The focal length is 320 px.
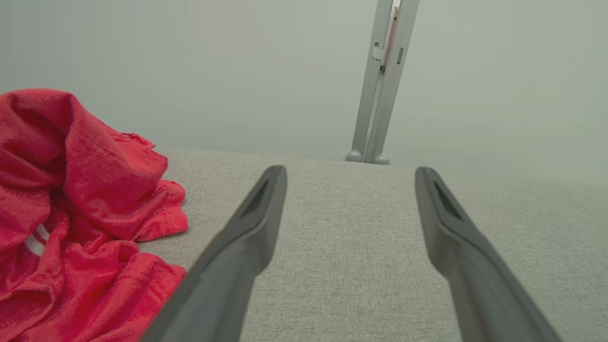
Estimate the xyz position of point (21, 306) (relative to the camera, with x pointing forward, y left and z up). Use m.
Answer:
(0.194, 0.160, -0.078)

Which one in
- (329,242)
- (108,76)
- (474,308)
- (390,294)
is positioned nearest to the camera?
(474,308)

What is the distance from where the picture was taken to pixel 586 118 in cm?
73.5

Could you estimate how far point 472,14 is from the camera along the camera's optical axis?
62.6 cm

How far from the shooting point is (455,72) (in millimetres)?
690

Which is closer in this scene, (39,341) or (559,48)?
(39,341)

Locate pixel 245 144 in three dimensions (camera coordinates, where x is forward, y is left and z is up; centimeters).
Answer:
(79.8, 14.1, 6.6)

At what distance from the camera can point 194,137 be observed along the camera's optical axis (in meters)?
0.791

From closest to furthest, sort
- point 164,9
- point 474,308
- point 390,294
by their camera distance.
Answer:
point 474,308, point 390,294, point 164,9

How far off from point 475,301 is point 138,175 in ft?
0.921

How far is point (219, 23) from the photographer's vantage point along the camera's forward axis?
660 mm

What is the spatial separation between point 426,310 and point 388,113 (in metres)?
0.569

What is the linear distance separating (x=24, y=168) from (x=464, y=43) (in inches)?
29.25

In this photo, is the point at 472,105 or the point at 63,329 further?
the point at 472,105

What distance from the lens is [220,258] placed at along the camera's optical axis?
0.242 feet

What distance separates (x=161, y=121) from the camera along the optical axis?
0.770 metres

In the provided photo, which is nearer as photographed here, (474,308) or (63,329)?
(474,308)

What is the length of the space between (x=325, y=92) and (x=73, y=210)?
562 millimetres

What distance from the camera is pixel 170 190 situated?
1.102ft

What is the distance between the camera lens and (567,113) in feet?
2.398

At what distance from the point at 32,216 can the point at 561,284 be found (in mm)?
436

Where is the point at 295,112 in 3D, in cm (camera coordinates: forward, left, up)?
(75.5, 1.8, 13.9)

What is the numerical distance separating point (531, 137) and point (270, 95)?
0.676 meters
